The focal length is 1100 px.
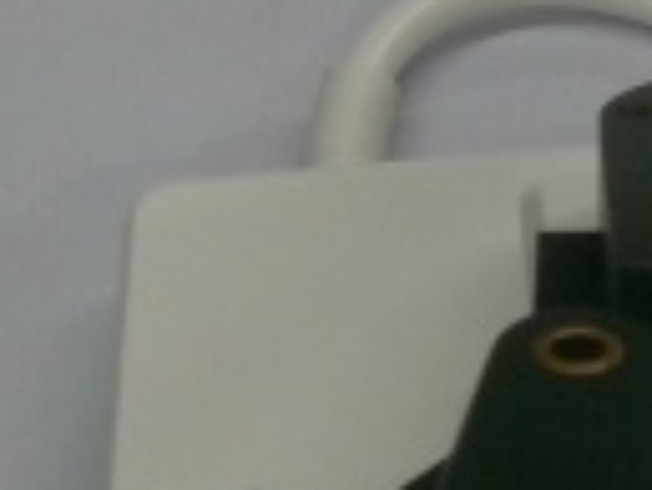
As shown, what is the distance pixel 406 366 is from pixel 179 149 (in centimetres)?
5.8

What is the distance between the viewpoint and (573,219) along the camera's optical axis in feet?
0.376

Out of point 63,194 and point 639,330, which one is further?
point 63,194

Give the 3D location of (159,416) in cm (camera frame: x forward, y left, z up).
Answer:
(11.9, 1.6, -1.7)

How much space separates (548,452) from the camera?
6.3 centimetres

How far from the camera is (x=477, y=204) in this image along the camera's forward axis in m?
0.122

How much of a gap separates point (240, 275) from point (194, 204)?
10mm

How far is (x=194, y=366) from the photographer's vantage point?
0.120m

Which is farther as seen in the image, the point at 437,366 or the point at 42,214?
the point at 42,214

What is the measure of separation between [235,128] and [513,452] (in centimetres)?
10.3

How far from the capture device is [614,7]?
153 mm

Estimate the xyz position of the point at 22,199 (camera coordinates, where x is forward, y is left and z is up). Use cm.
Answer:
(16.0, 3.9, 0.7)

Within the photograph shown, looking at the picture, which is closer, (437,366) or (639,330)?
(639,330)

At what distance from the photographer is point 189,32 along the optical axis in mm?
167

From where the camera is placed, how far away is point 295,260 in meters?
0.123

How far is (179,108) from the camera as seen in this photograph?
16.2cm

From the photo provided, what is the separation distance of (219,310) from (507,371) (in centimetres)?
5.6

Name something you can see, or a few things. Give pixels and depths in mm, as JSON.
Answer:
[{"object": "power strip", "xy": [315, 366], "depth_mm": 118}]
